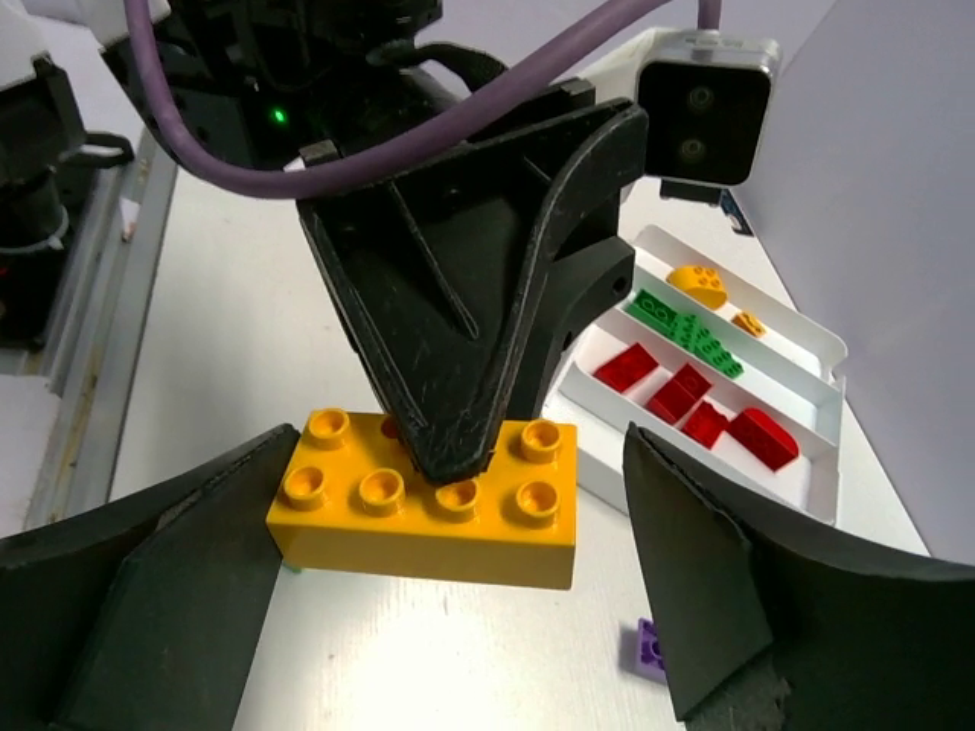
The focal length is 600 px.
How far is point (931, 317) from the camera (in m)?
0.58
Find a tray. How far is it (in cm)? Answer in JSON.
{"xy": [786, 379], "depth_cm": 63.4}
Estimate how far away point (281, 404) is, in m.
0.44
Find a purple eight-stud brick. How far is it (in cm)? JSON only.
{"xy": [648, 666], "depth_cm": 40.0}
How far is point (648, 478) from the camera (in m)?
0.13
